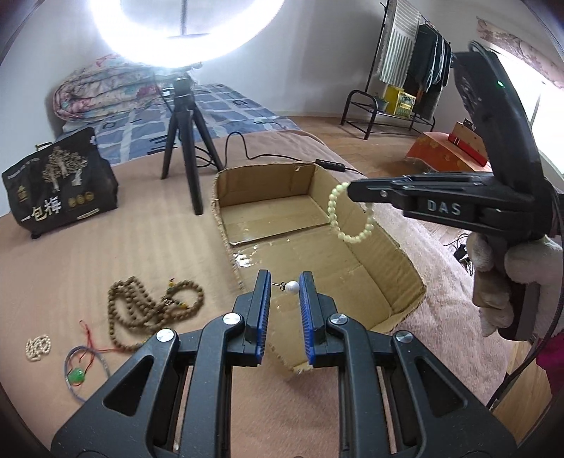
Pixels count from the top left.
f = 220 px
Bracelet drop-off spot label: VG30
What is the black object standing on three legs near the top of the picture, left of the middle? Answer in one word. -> Tripod
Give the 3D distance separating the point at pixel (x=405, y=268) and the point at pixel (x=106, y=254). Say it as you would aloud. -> Three hundred eighty-eight millimetres.
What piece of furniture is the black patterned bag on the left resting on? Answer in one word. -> Bed
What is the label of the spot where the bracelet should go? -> The bracelet should go to the spot labelled VG30.
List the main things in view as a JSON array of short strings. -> ["ring light", "tripod", "black bag with a pattern", "folded patterned bedding", "bed", "open box", "white bead bracelet", "brown bracelets", "robot gripper", "gloved hand", "clothes rack"]
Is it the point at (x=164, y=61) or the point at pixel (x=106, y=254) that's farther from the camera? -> The point at pixel (x=106, y=254).
